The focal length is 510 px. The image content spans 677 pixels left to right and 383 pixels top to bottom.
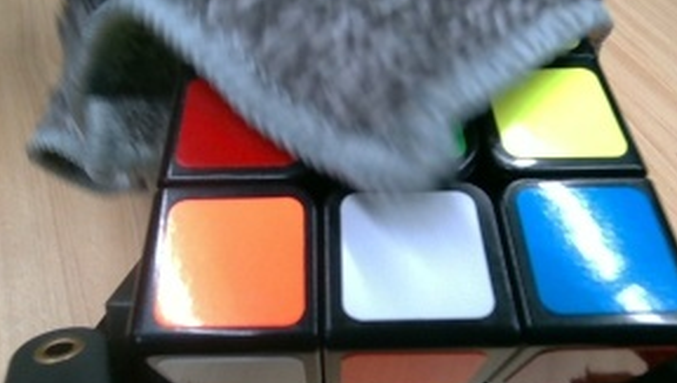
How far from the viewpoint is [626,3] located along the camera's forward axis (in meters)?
0.38

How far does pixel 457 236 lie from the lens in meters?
0.07

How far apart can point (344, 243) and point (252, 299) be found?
0.045 feet

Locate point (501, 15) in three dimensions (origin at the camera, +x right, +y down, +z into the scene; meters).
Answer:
(0.025, -0.027, 0.081)

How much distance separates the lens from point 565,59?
0.08 m

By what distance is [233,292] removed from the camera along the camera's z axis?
63mm

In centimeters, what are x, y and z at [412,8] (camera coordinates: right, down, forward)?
(1.2, -2.9, 8.1)

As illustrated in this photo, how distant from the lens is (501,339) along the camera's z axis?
0.202 ft

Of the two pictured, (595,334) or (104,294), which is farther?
(104,294)

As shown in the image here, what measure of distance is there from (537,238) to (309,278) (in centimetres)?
3.0

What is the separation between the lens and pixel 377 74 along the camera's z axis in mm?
74

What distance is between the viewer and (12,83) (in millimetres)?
238

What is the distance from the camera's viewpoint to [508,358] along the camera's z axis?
0.213ft

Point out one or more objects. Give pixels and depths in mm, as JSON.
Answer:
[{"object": "puzzle cube", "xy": [417, 266], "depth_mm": 65}]

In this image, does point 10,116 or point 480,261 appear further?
point 10,116

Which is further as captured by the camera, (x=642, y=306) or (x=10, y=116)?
(x=10, y=116)
